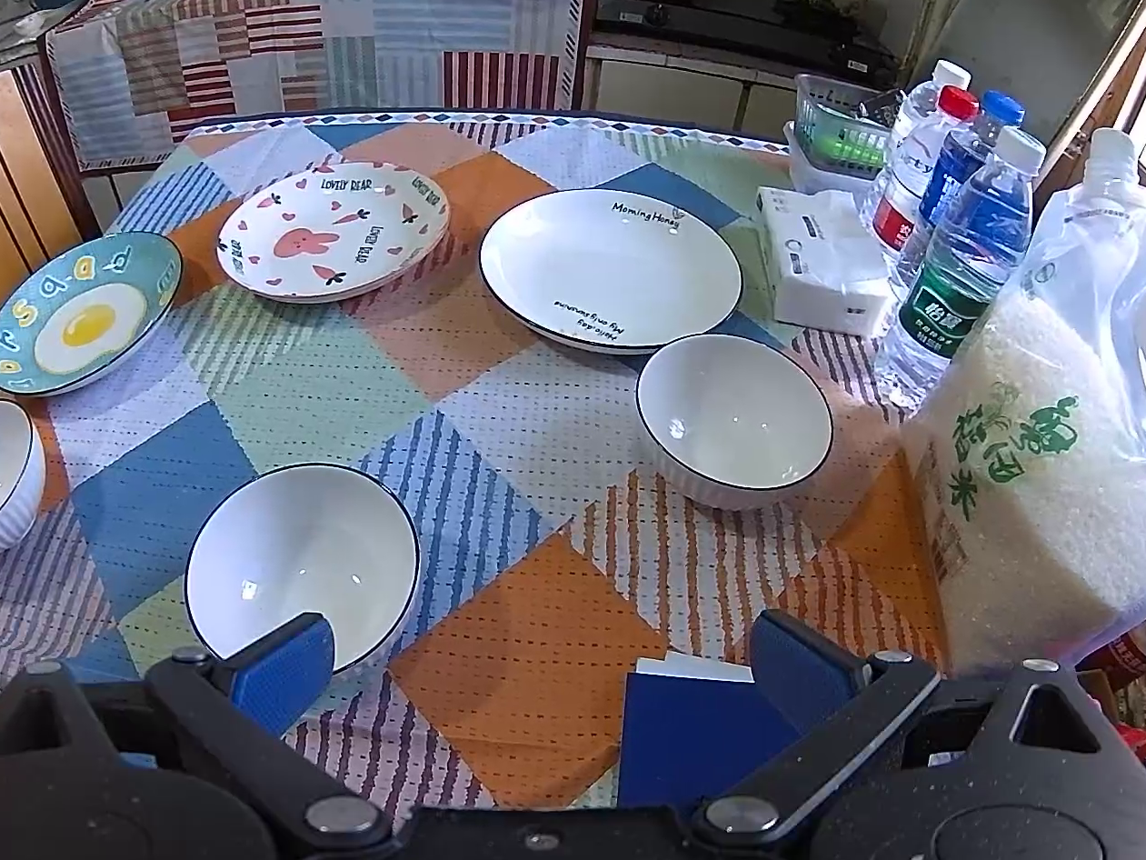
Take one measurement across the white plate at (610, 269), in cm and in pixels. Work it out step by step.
True size ≈ 20.0 cm
Opposite edges: (480, 255), (742, 288)
Apparent size = √((742 − 480)² + (288 − 255)²) = 264 px
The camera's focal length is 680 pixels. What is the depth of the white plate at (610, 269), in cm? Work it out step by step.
Distance = focal length × true size ÷ apparent size = 680 × 20.0 ÷ 264 = 51.5 cm
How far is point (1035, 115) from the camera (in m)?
0.657
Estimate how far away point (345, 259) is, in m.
0.523
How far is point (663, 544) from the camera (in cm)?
38.8
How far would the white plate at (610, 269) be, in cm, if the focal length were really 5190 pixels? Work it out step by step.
Distance = focal length × true size ÷ apparent size = 5190 × 20.0 ÷ 264 = 393.2 cm
